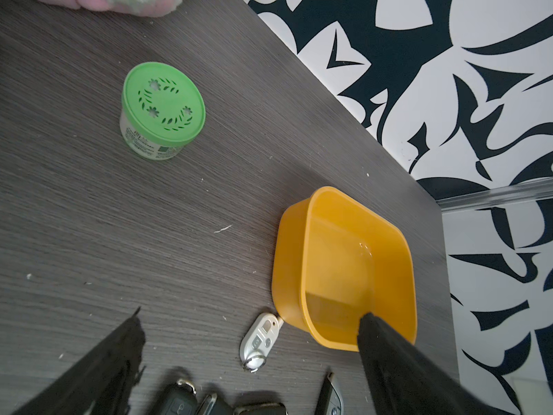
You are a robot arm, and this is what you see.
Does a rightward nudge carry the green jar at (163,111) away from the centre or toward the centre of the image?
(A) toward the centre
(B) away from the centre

A

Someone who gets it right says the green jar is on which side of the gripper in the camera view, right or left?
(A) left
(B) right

A

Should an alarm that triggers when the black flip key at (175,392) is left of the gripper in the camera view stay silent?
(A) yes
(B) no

B

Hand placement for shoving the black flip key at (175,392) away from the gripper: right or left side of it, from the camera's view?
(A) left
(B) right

B

